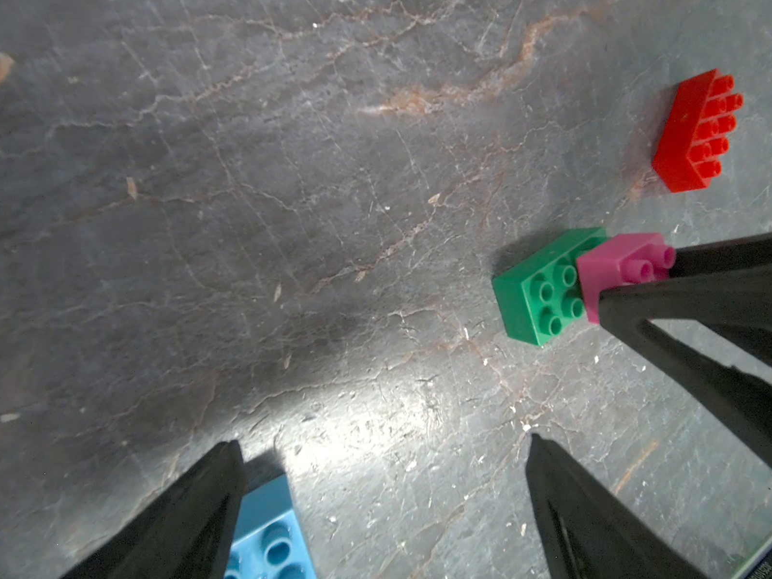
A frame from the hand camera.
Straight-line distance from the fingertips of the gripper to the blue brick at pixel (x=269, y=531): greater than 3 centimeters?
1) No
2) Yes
2)
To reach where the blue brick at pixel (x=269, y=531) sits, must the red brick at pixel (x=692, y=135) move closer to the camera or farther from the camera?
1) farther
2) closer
2)
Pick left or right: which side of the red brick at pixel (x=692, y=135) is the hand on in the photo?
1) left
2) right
1)
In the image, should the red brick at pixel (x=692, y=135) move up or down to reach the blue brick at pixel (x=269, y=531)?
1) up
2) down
2)
